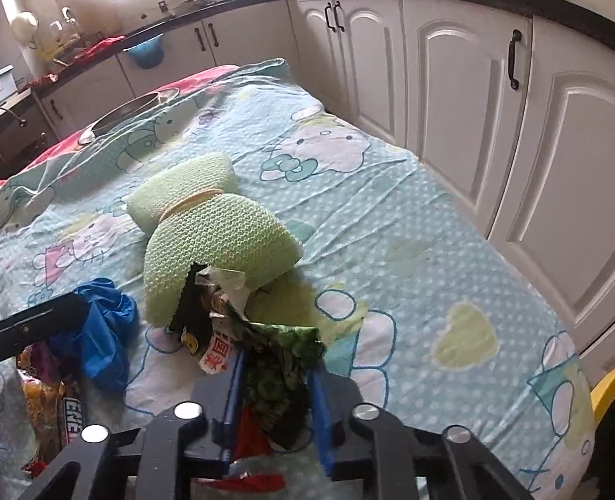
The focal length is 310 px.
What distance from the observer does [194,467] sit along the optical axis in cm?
5.8

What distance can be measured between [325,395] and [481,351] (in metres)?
0.083

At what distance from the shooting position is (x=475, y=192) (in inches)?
28.29

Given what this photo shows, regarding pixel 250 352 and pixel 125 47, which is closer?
pixel 250 352

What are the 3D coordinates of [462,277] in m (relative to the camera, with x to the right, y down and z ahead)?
(0.082, 0.013, 0.148)

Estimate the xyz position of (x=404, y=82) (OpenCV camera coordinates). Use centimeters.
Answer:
(29.8, -49.8, 78.9)

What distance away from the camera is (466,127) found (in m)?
0.647

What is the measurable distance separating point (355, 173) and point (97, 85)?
146.8 cm

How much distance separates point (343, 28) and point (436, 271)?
1.115 meters

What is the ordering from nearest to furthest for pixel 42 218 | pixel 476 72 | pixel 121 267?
pixel 121 267, pixel 42 218, pixel 476 72

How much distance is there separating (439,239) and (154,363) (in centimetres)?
16.8

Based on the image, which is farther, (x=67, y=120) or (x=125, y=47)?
(x=67, y=120)

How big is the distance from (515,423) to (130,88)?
5.242ft

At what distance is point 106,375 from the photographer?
114mm

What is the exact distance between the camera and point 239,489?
87 mm

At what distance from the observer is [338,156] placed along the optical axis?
22.8cm

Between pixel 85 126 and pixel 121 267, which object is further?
pixel 85 126

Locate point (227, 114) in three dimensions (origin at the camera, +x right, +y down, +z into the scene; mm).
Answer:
(-88, -158, 326)

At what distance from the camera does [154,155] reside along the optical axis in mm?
292

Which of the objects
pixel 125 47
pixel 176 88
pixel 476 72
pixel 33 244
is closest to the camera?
pixel 33 244

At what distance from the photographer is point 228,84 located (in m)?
0.375

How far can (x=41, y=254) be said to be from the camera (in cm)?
21.0

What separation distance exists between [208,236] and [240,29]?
57.79 inches
